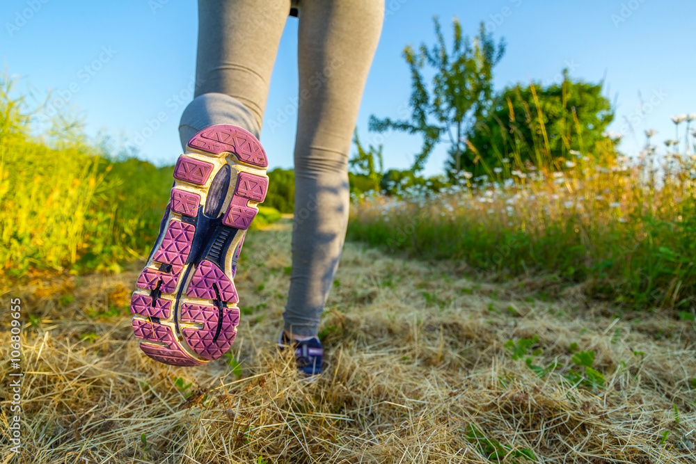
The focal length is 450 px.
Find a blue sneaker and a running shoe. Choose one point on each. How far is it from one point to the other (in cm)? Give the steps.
Blue sneaker: at (304, 353), depth ~ 79.3 cm
Running shoe: at (200, 250), depth ~ 55.2 cm
Offset in the image plane ~ 21.8 cm
Depth offset = 79.3 - 55.2 = 24.1 cm
Total distance = sqrt(offset in the image plane**2 + depth offset**2) = sqrt(21.8**2 + 24.1**2) = 32.5 cm
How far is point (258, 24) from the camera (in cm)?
66.8
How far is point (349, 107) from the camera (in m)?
0.791
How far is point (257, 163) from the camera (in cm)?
55.8
